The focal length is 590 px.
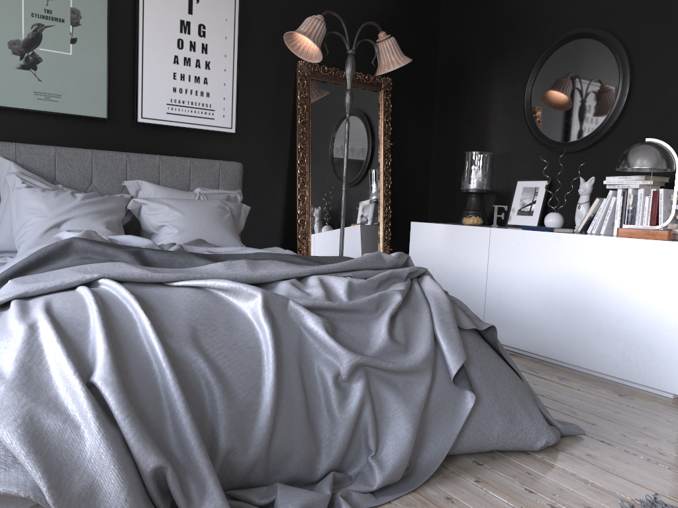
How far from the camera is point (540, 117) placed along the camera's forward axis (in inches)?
186

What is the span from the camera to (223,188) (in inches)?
179

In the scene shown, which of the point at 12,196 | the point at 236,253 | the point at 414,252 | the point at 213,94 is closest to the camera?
the point at 236,253

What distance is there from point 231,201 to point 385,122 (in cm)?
174

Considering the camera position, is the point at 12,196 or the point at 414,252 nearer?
the point at 12,196

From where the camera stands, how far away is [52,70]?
395cm

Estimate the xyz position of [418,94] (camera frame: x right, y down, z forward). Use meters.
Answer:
(0.77, -1.66, 5.69)

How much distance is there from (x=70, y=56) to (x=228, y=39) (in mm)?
1177

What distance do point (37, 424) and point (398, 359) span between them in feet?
4.02

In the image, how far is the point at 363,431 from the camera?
209 centimetres

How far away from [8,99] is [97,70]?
607 mm

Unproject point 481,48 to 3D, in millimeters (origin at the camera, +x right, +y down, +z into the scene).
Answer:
(1283, -1954, 5279)

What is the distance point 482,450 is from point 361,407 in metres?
0.63

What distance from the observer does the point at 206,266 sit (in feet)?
7.88

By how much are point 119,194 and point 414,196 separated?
112 inches

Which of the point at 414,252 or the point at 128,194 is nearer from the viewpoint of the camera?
the point at 128,194

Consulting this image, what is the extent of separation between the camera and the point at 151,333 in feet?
5.91

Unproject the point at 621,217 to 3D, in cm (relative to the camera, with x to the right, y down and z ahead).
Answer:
(183, -31, 380)

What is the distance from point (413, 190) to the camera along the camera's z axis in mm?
5786

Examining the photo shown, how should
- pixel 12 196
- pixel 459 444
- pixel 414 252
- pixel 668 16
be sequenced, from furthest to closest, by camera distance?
1. pixel 414 252
2. pixel 668 16
3. pixel 12 196
4. pixel 459 444

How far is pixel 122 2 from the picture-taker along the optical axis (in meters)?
4.18

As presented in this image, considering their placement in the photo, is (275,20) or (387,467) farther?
(275,20)

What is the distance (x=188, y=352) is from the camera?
72.8 inches
